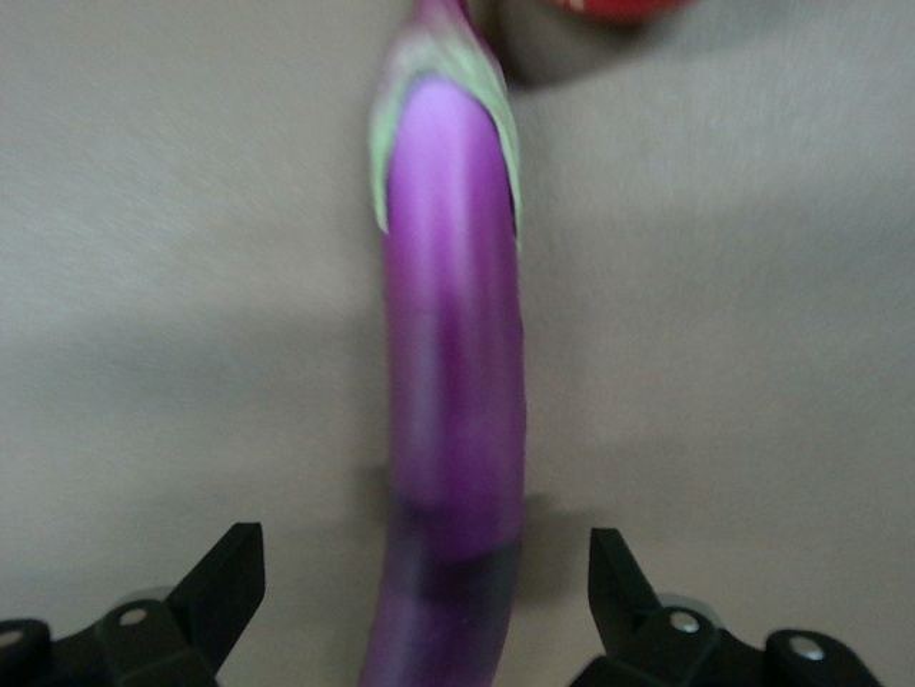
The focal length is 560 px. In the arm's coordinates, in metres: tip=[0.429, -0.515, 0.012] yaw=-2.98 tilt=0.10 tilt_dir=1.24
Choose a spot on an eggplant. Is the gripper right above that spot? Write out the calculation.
Eggplant: pixel (455, 415)
Spot straight below the gripper: (427, 559)
Error right in the picture ≈ 0.010 m
Error up in the picture ≈ 0.051 m
Picture right, in the arm's axes = (cos(yaw), sin(yaw)) = (cos(-2.98), sin(-2.98)) = (-0.987, -0.161)
Picture up, in the arm's axes = (-sin(yaw), cos(yaw)) = (0.161, -0.987)
Move = error right × picture right + error up × picture up = 0.010 × (-0.987, -0.161) + 0.051 × (0.161, -0.987) = (-0.002, -0.052) m
Target = tip + move = (0.429, -0.515) + (-0.002, -0.052) = (0.427, -0.567) m
Length of the move = √((-0.002)² + (-0.052)²) = 0.052 m
Lined up (within 0.02 m)? 0.052 ≥ 0.02, so no
